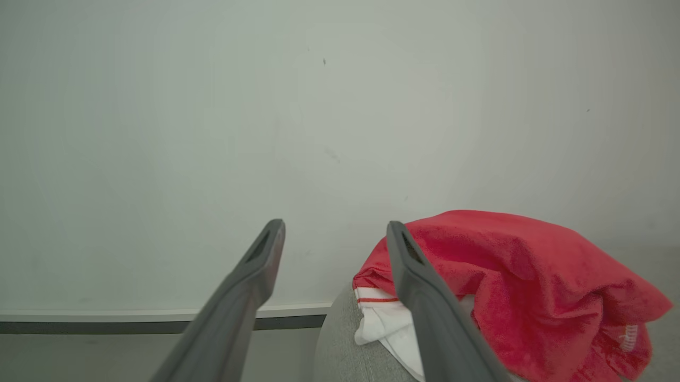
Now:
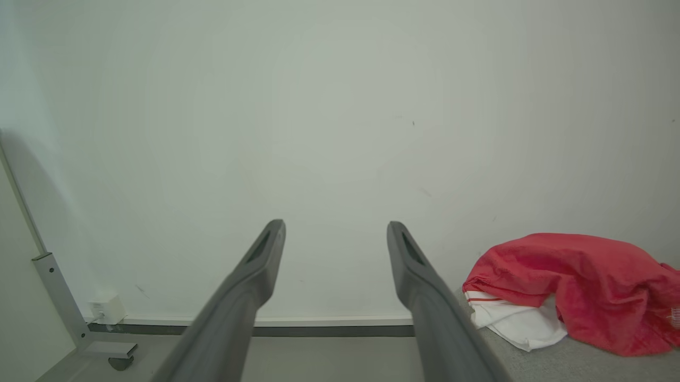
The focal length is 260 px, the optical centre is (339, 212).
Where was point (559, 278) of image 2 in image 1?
[482, 275]
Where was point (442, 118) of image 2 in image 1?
[358, 62]
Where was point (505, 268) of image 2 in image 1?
hidden
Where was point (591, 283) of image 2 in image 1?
[524, 284]
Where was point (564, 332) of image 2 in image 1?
hidden
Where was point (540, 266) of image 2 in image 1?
[456, 256]
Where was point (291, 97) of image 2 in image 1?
out of view
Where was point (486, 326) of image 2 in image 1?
[378, 339]
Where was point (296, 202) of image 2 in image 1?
[150, 151]
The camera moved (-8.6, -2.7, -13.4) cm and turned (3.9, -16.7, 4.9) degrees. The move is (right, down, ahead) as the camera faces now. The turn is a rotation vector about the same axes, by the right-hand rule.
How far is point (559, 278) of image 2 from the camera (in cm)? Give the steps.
In image 1: (482, 275)
Lens distortion: too large to triangulate
Depth ≈ 29.1 cm
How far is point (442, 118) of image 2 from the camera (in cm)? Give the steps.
In image 1: (358, 62)
Lens distortion: small
With the camera's turn undone = (358, 62) rotated by (-3.9, 16.7, -4.9) degrees = (423, 73)
Parallax in y = 73 - 118 = -45 px
Pixels from centre = 73 - 212 = -139 px
Depth = (focal length * move down - pixels from centre * move ahead) / parallax = (260 * (-2.7) - (-139) * (-13.4)) / (-45) = (-702 - 1862.6) / (-45) = -2564.6 / (-45) = 57.0 cm
